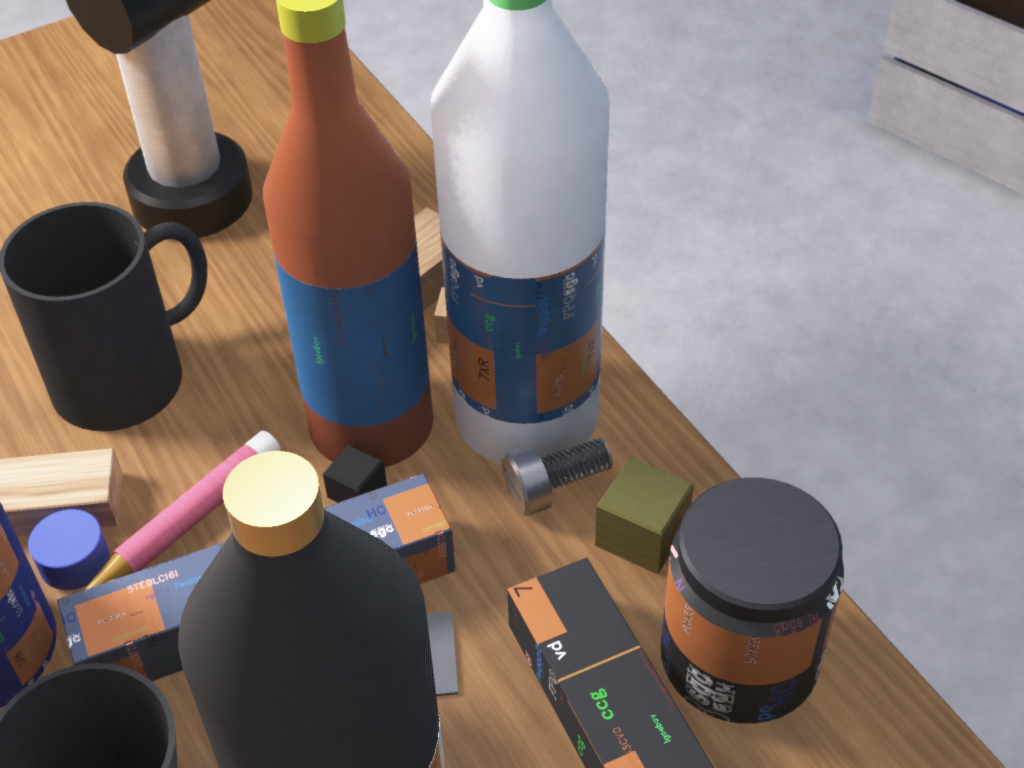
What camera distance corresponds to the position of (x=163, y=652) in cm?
75.2

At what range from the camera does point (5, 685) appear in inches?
29.22

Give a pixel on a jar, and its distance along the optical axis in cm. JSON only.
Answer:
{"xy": [750, 599], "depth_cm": 66.5}

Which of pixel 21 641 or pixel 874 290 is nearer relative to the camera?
pixel 21 641

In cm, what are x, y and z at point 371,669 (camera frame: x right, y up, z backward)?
(-4.7, -9.6, -48.9)

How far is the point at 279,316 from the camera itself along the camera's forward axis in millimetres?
944

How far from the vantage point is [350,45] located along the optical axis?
247.7 centimetres

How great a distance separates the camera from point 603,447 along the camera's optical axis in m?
0.832

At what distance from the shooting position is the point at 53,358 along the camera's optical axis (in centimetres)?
83.8

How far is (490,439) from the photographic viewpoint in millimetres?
846

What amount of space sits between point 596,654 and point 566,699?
0.028 metres

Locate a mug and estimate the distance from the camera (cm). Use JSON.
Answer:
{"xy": [105, 329], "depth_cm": 82.2}

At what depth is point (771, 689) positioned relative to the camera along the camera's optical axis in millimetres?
712

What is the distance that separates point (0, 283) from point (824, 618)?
594 millimetres

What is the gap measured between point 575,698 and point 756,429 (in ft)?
3.998

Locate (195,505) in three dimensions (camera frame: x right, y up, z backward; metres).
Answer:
(-0.179, -0.069, -0.823)

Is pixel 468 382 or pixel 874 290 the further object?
pixel 874 290

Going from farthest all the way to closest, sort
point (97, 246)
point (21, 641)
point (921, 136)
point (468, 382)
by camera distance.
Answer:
point (921, 136), point (97, 246), point (468, 382), point (21, 641)

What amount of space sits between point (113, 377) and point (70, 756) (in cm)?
23.3
